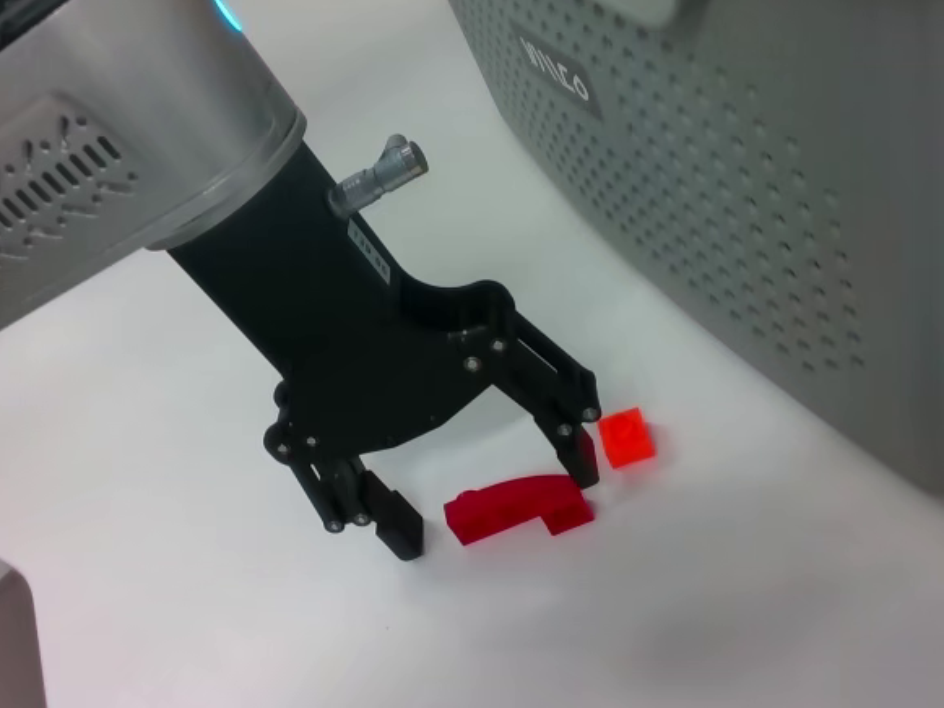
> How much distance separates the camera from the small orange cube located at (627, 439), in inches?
13.1 in
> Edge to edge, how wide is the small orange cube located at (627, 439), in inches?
0.6 in
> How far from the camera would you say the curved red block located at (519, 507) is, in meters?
0.327 m
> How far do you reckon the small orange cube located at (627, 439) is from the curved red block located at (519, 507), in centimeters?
4.4 cm
